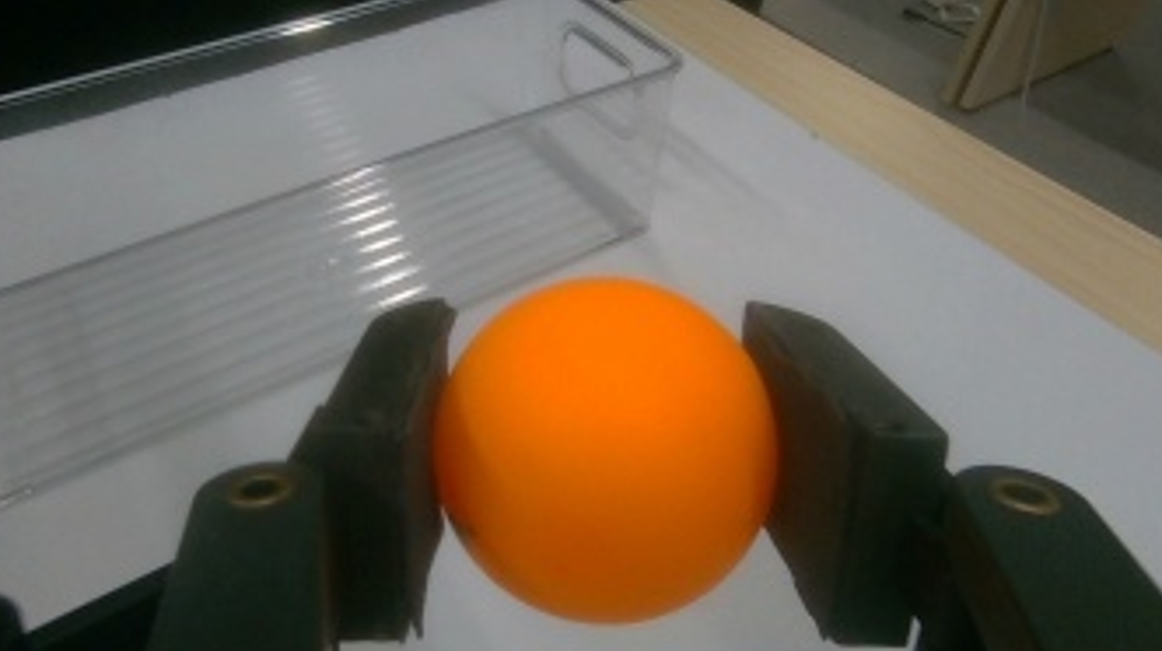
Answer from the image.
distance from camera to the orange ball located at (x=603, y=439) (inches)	2.8
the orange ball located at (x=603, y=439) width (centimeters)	3.6
